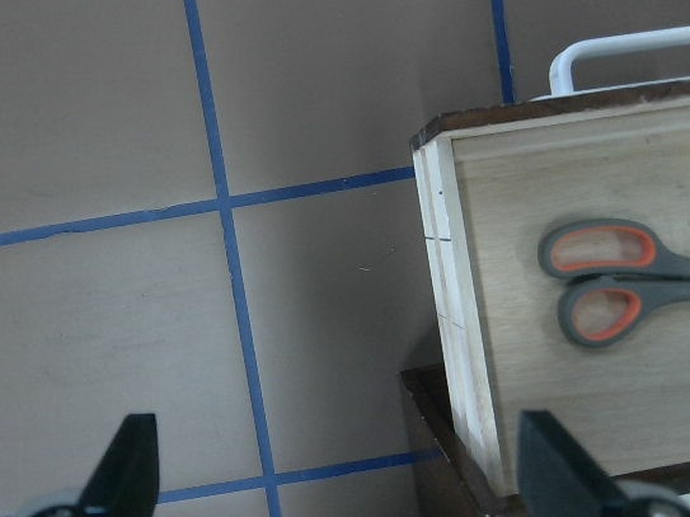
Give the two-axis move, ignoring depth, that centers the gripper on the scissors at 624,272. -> 19.4 centimeters to the right and 0.1 centimeters up
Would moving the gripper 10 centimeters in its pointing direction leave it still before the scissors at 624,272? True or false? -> True
